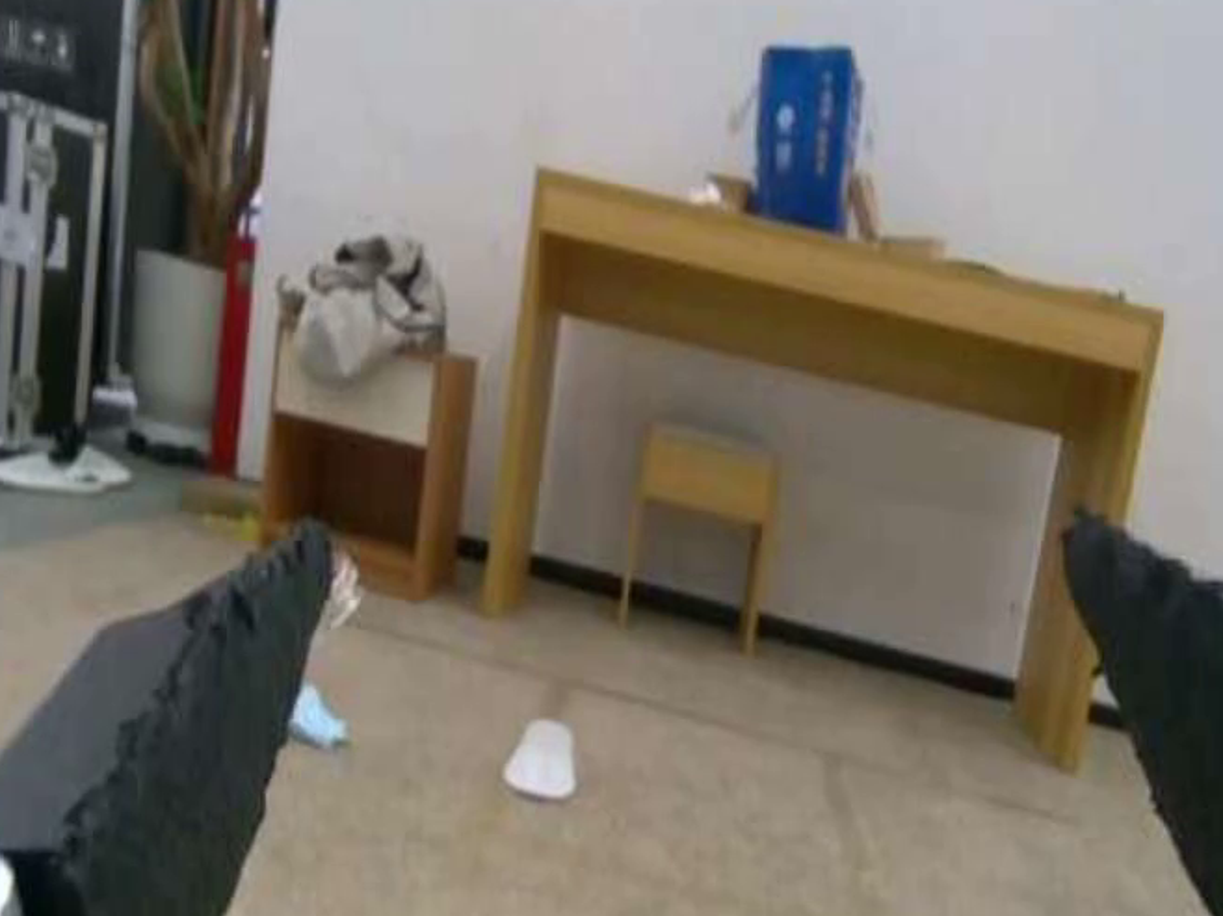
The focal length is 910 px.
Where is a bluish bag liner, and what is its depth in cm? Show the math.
Position in the image: (811, 88)
Opposite edges: (756, 135), (855, 140)
Apparent size = √((855 - 756)² + (140 - 135)²) = 99 px
True size ≈ 21.6 cm
Distance from the camera = focal length × true size / apparent size = 910 × 21.6 / 99 = 198.5 cm
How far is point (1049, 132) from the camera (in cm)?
228.0
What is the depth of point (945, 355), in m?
2.236
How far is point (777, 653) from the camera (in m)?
2.330
